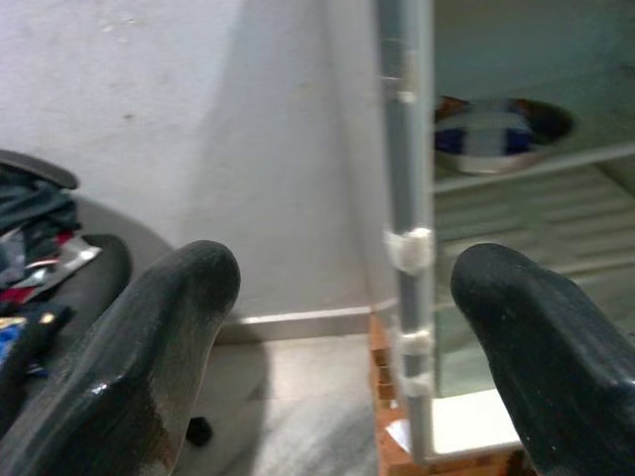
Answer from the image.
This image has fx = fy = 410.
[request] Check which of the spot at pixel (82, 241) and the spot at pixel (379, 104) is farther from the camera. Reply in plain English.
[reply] The spot at pixel (82, 241), I'd say.
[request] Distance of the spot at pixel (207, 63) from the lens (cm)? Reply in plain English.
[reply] Looks like 70.8 centimetres.
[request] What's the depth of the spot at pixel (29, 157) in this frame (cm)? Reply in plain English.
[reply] Roughly 77.9 centimetres from the viewpoint.
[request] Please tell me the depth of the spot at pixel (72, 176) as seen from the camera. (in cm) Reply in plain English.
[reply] Depth: 79.1 centimetres.
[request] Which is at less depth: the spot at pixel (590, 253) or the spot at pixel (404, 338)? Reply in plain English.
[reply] The spot at pixel (404, 338), I think.
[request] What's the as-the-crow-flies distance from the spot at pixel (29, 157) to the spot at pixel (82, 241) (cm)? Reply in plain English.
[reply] My estimate is 20.7 centimetres.
